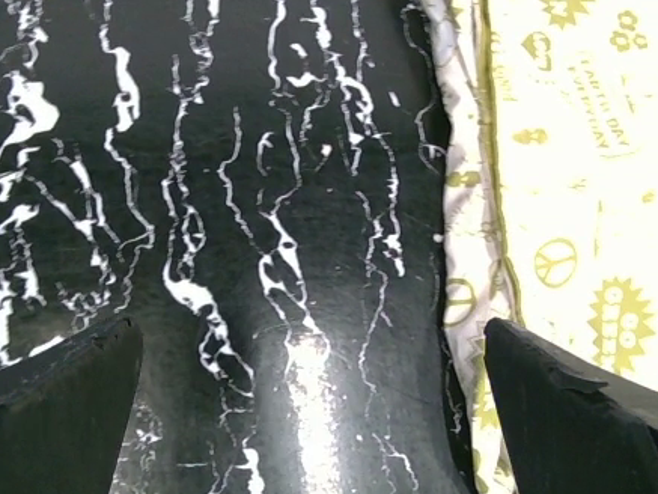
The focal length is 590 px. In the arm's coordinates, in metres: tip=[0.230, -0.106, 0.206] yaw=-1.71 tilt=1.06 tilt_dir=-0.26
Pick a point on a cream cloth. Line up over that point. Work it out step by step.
Cream cloth: pixel (618, 204)
Going straight down, the gripper lands at: (246, 348)
Offset right in the picture ≈ 0.219 m
Offset up in the picture ≈ 0.090 m
Picture right, in the arm's axes = (cos(yaw), sin(yaw)) = (cos(-1.71), sin(-1.71)) = (-0.139, -0.990)
Picture up, in the arm's axes = (-sin(yaw), cos(yaw)) = (0.990, -0.139)
Move = offset right × picture right + offset up × picture up = 0.219 × (-0.139, -0.990) + 0.090 × (0.990, -0.139) = (0.059, -0.229) m
New position = tip + move = (0.230, -0.106) + (0.059, -0.229) = (0.289, -0.335) m
Distance to move = √(0.059² + (-0.229)²) = 0.236 m
Lined up before moving (within 0.02 m)? 0.236 ≥ 0.02, so no
